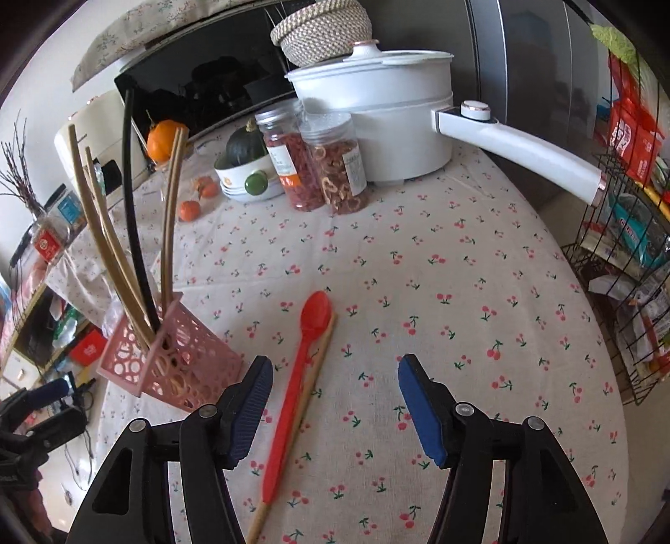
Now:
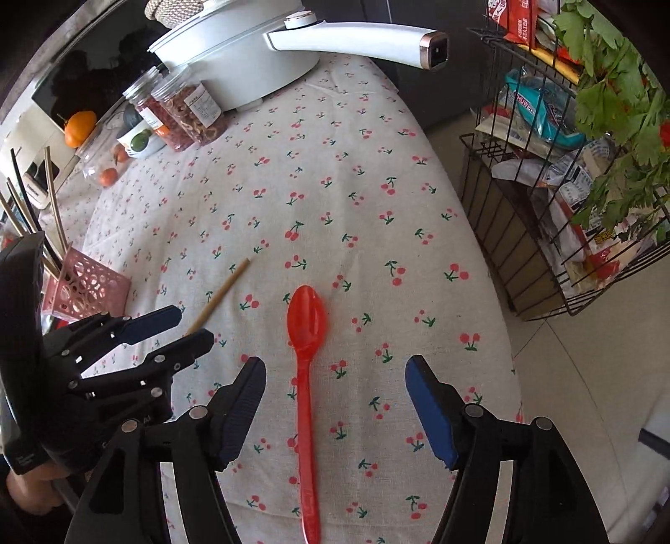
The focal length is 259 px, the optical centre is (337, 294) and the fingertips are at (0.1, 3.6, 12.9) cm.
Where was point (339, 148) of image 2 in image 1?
[513, 264]
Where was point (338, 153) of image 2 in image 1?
[514, 270]
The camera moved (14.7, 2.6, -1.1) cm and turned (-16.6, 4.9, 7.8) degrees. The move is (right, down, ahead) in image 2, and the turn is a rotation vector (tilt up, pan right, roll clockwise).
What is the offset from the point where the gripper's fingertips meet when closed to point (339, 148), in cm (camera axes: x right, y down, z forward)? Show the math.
In image 1: (513, 264)
Lens distortion: too large to triangulate
Depth ≈ 21.9 cm
Right of the camera ≈ 0.2 cm
Down from the camera ≈ -14.0 cm
Offset = (right, down, depth) - fingertips = (0.2, -14.0, 21.9) - (0.1, 3.6, 12.9) = (0.1, -17.6, 9.0) cm
Is that point where the fingertips would close? no
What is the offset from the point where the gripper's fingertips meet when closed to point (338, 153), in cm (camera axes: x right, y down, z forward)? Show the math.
In image 1: (514, 270)
Lens distortion: too large to triangulate
Depth ≈ 21.7 cm
Right of the camera ≈ 0.1 cm
Down from the camera ≈ -13.3 cm
Offset = (right, down, depth) - fingertips = (0.1, -13.3, 21.7) - (0.1, 3.6, 12.9) = (0.0, -16.9, 8.8) cm
Is that point where the fingertips would close? no
